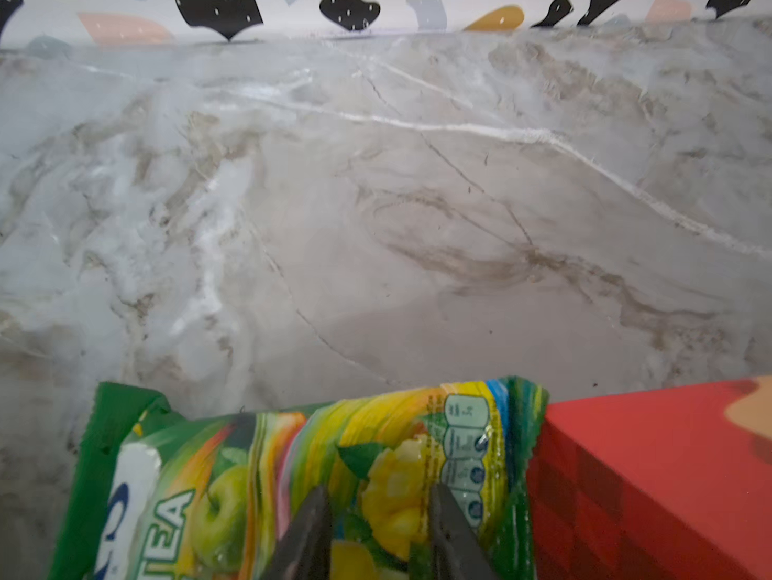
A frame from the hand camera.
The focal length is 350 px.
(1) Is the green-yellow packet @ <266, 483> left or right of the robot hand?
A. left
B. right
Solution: A
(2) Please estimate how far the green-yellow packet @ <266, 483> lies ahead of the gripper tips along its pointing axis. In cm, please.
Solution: 0.6 centimeters.
